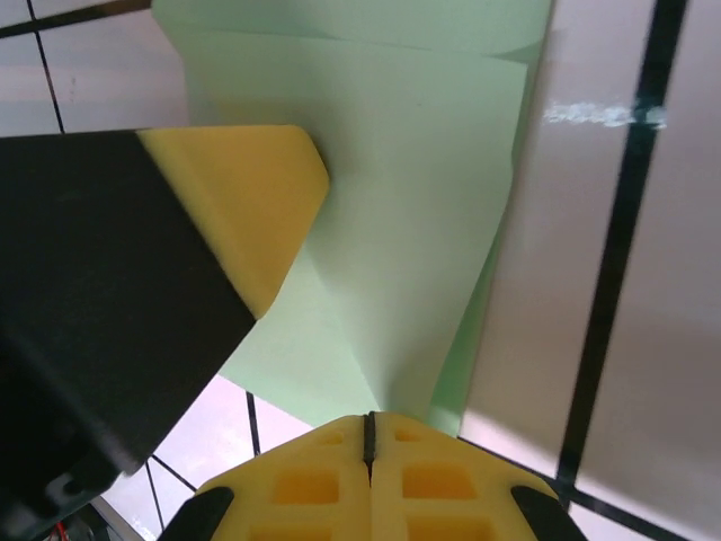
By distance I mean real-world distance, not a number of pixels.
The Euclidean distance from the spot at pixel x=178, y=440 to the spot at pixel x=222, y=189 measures 6.8 inches.
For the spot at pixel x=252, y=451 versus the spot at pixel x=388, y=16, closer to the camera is the spot at pixel x=388, y=16.
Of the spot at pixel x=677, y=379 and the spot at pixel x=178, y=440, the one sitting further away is the spot at pixel x=178, y=440.
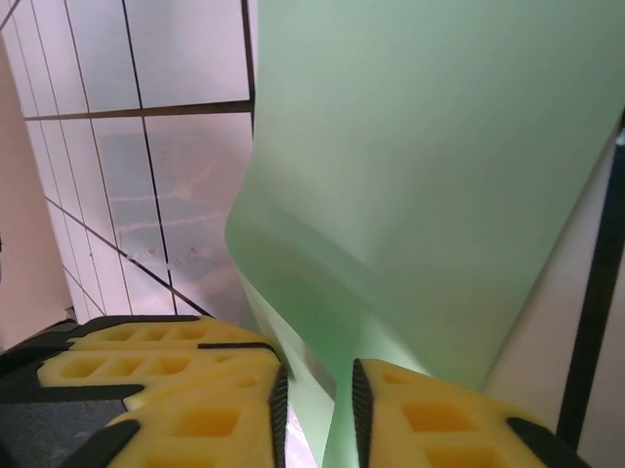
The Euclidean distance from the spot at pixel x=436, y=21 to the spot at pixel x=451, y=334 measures 2.7 inches.
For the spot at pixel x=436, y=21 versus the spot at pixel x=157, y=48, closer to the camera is the spot at pixel x=436, y=21.
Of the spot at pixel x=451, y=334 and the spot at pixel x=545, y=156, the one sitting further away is the spot at pixel x=451, y=334.
